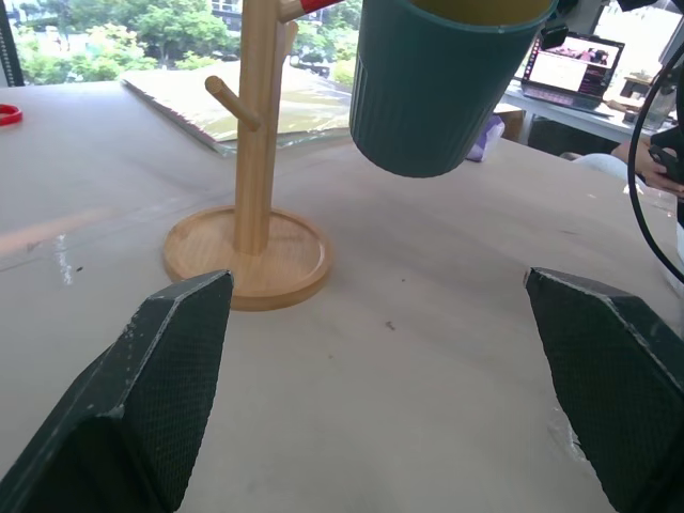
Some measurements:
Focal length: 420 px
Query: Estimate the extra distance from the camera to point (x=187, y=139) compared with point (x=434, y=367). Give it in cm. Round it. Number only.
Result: 26
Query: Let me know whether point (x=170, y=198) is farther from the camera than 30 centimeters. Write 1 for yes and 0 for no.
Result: 1
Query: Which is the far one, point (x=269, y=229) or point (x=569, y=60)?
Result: point (x=569, y=60)
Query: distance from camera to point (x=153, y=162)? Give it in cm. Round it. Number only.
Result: 44
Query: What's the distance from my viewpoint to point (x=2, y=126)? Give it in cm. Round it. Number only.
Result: 46
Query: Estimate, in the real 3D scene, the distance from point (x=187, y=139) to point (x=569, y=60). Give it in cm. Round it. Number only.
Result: 101
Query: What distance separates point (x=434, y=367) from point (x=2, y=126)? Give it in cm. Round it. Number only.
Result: 52
